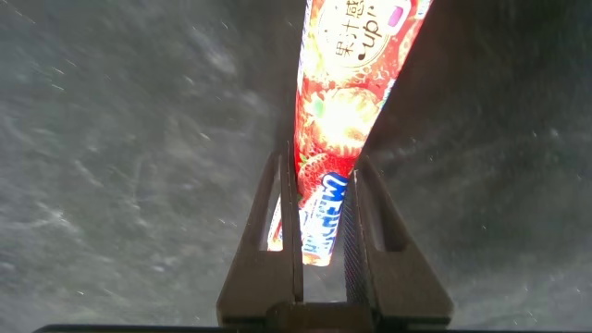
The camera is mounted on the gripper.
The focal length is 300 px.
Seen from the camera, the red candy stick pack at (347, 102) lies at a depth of 9 centimetres.
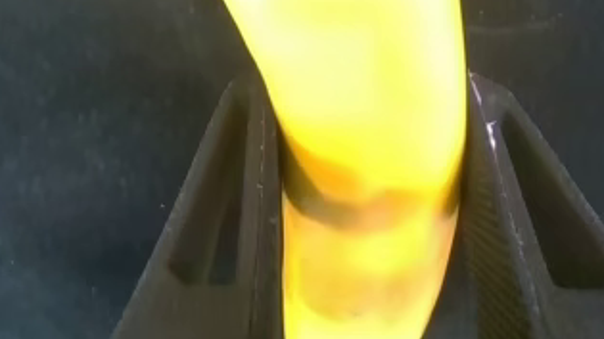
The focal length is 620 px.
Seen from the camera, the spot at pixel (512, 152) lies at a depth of 10 centimetres.
